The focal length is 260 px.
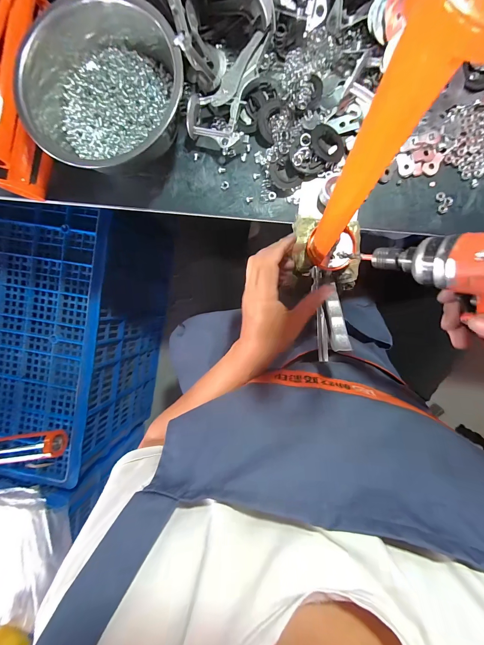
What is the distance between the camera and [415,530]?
6.78 inches

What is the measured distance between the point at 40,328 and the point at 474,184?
2.635 feet

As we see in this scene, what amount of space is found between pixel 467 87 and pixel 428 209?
0.15 metres

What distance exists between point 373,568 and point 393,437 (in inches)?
4.13

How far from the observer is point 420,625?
0.450 ft

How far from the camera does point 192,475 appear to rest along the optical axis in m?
0.22

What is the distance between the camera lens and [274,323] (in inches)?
10.81

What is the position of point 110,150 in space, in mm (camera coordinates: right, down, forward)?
(-171, -224, 339)

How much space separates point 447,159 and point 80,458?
0.85 m

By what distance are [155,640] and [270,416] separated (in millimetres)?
159

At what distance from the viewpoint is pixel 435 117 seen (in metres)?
0.32

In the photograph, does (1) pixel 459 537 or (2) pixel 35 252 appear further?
(2) pixel 35 252

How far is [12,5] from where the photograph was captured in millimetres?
317

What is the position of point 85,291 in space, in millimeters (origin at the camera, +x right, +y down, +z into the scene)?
(-339, -67, 564)

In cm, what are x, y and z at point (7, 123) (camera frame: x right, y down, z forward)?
(-30.1, -25.4, 33.2)

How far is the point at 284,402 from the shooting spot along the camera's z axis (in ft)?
0.88

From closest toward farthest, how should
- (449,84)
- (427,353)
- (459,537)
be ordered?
(459,537) → (449,84) → (427,353)

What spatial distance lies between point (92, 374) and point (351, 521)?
585 mm

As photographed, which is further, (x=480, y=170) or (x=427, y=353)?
(x=427, y=353)

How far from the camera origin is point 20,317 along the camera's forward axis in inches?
23.07

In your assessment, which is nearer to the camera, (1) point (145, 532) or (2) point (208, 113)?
(1) point (145, 532)

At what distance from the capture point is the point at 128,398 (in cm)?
80.5

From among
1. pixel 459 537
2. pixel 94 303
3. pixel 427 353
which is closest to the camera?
pixel 459 537
